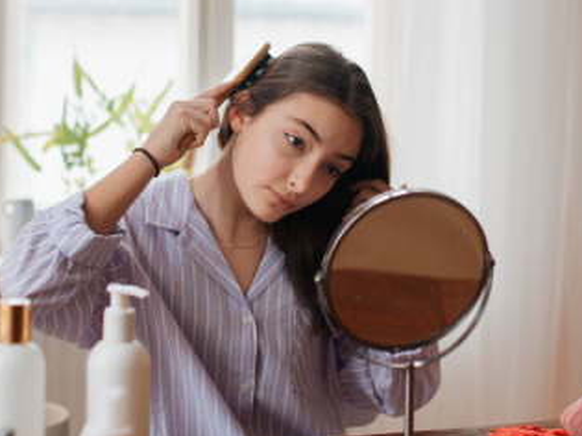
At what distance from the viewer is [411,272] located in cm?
108

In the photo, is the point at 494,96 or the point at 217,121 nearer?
the point at 217,121

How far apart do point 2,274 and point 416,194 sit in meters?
0.62

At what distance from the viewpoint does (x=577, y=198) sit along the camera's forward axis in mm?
2509

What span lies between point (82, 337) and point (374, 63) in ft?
5.31

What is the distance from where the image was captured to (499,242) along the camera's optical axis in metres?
2.45

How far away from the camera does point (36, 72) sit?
262 centimetres

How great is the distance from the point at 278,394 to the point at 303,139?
0.39 meters

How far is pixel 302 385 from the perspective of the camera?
1494 millimetres

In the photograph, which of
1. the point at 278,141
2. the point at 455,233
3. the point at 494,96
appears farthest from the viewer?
the point at 494,96

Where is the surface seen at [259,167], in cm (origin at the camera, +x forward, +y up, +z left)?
(138, 7, 4)

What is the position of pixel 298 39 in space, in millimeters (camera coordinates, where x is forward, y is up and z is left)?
(2812, 496, -20)

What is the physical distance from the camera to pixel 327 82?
1.39m

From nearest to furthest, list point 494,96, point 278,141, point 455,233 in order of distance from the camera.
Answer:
point 455,233 < point 278,141 < point 494,96

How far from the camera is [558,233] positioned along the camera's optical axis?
2.49 meters

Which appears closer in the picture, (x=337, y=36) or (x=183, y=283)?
(x=183, y=283)

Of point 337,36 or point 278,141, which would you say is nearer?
point 278,141

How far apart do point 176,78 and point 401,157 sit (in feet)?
2.17

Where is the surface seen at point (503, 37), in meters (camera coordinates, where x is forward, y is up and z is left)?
(2.42, 0.43, -0.51)

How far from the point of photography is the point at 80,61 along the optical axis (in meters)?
2.64

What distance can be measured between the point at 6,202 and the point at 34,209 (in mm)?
69

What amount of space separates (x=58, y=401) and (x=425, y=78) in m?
1.17

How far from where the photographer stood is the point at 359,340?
1.07 meters
